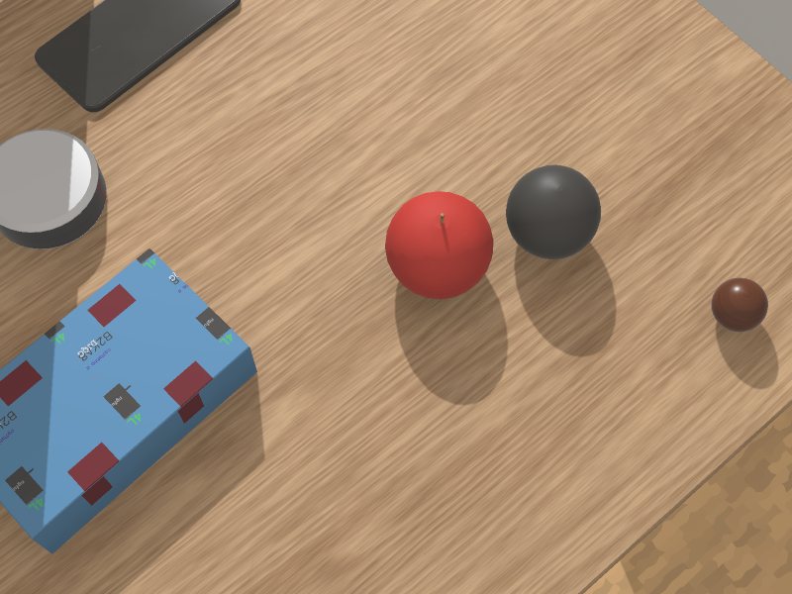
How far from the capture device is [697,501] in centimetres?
152.5

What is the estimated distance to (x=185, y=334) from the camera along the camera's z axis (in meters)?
0.726

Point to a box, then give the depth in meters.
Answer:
(110,396), 0.707 meters

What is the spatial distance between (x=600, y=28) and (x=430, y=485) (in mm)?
401

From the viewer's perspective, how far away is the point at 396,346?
0.776 metres

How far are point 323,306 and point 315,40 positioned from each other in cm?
23.2

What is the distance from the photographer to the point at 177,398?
0.708 metres

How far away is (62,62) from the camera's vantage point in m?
0.861

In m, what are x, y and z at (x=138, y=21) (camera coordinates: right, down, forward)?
(-0.204, -0.219, 0.878)

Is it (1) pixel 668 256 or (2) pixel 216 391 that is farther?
(1) pixel 668 256

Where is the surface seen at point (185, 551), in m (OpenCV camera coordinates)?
(-0.136, 0.165, 0.715)

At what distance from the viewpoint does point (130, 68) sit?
85.9 centimetres

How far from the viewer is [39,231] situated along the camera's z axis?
2.540ft

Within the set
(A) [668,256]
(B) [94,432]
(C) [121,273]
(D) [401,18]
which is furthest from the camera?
(D) [401,18]

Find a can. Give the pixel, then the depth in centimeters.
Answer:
(49, 189), 78.4 centimeters

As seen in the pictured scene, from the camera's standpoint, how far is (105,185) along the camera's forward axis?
81.7 cm

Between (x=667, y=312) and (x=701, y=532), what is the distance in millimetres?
814

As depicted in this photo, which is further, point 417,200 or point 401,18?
point 401,18

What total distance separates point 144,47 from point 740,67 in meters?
0.470
